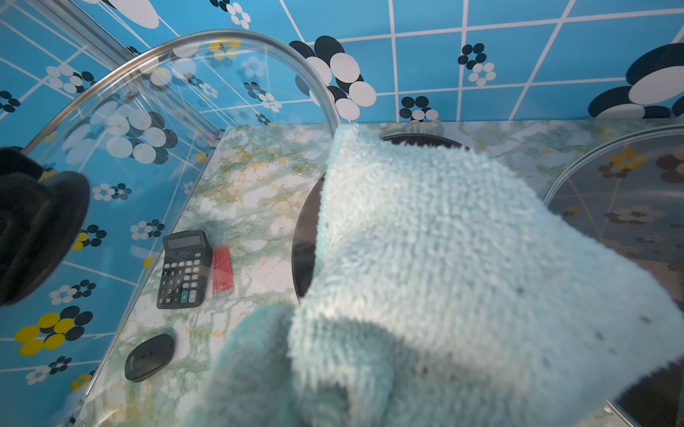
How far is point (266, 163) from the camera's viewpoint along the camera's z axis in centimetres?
59.3

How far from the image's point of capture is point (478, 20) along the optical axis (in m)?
0.315

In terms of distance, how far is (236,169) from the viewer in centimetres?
61.6

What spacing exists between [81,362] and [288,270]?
0.517 metres

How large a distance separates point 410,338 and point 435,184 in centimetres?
3.8

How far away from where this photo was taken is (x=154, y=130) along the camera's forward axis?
0.625 metres

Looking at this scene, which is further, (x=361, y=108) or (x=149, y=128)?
(x=149, y=128)

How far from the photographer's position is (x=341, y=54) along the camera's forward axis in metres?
0.407

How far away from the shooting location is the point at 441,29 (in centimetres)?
33.5

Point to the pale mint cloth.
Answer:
(462, 258)

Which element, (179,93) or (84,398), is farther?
(179,93)

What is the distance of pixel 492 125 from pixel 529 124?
56 mm

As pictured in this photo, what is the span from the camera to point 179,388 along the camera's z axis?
0.414 m

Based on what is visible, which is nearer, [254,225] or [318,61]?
[318,61]

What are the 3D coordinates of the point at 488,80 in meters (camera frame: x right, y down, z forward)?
(0.212, -0.191, 0.382)

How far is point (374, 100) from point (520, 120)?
26.6cm

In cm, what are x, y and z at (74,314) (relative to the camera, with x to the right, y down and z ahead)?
(-60.1, 21.0, 51.1)

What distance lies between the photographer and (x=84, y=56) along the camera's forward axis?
1.635 ft
